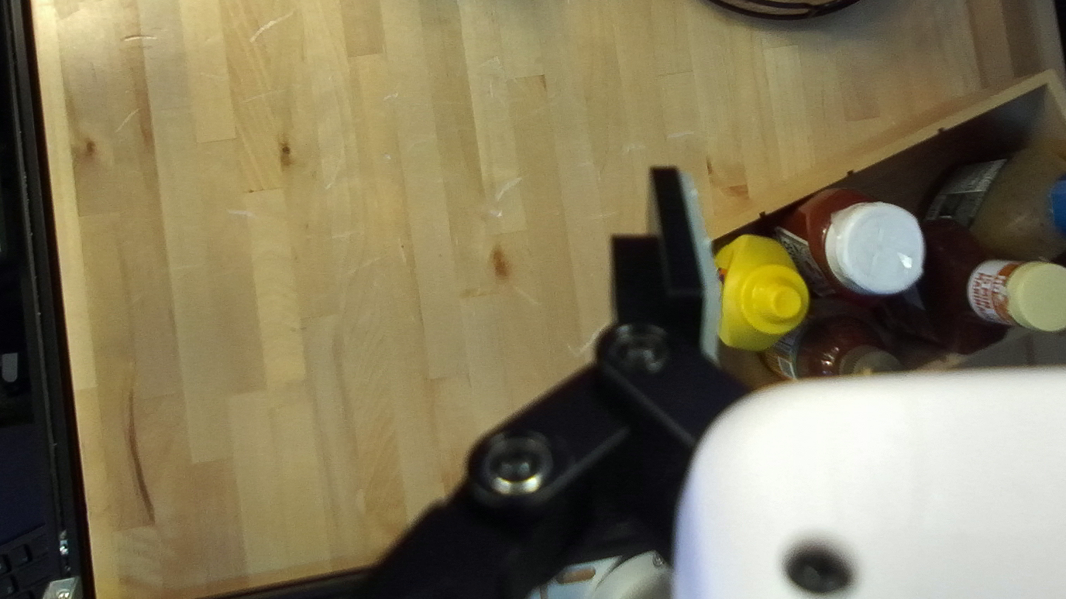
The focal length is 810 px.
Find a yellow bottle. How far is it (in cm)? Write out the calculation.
Location: (763, 307)
Edge pixels: (760, 236), (765, 348)
Apparent size = √((765 - 760)² + (348 - 236)²) = 112 px
True size ≈ 6.7 cm
Depth = focal length × true size / apparent size = 810 × 6.7 / 112 = 48.5 cm
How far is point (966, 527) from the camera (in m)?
0.073
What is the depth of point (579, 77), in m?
0.608
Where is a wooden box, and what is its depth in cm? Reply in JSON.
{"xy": [1016, 118], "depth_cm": 54.1}
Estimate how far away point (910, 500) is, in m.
0.077
